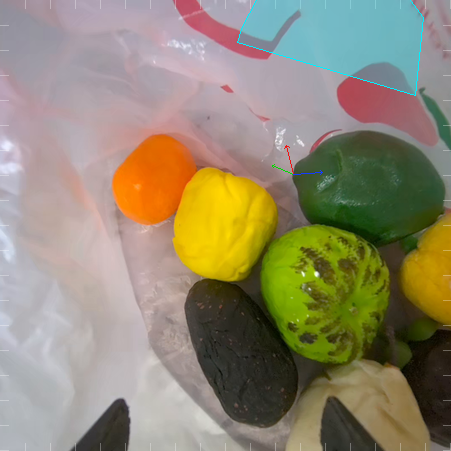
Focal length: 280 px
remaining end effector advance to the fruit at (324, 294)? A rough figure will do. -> 5 cm.
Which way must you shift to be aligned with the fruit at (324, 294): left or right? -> Right.
